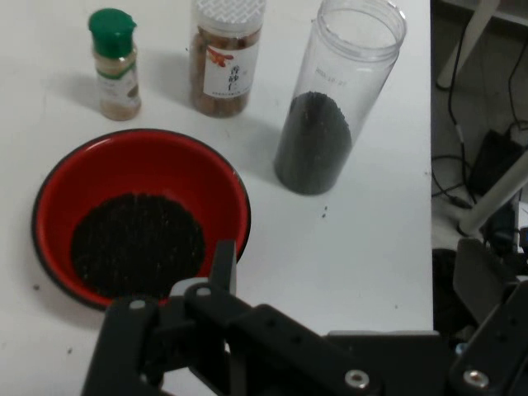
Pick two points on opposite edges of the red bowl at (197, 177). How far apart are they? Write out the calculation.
Actual span ≈ 15.3 cm
Edge pixels: (41, 263), (230, 166)
Span in pixels = sqrt((230 - 41)^2 + (263 - 166)^2) = 212 px
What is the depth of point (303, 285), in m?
0.419
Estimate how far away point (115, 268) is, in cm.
38.6
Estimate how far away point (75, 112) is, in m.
0.480
